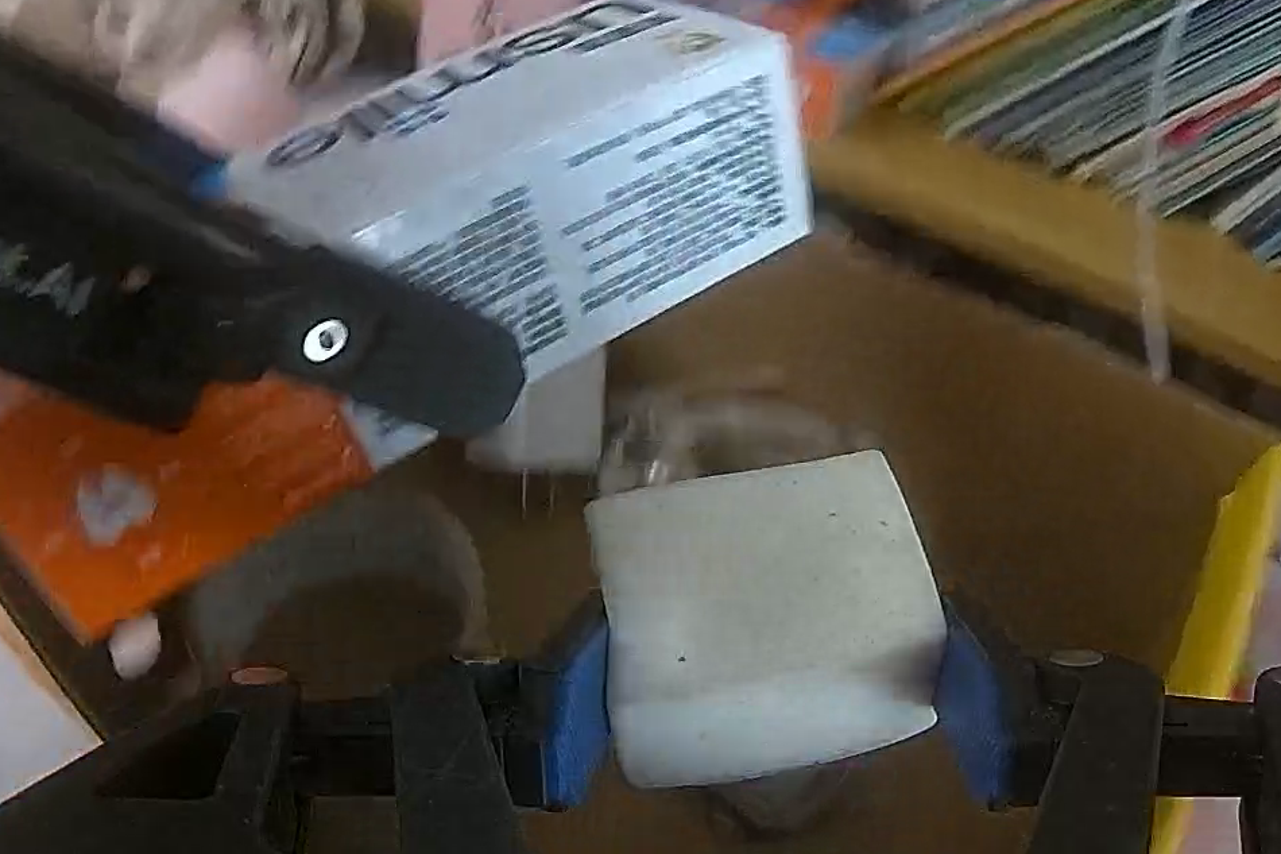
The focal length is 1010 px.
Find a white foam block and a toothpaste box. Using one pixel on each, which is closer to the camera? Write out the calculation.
White foam block: pixel (778, 629), depth: about 12.5 cm
Toothpaste box: pixel (584, 172), depth: about 14.7 cm
Compare the depths: 12.5 < 14.7
Closer to the camera: white foam block
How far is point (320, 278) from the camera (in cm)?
10.4
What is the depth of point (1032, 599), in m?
0.28
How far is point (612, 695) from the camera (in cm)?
12.0
